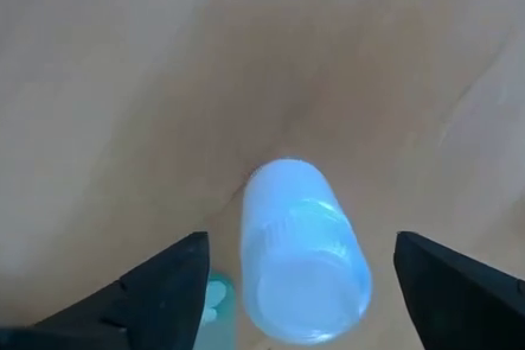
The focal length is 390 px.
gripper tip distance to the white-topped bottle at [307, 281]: 0.02 m.
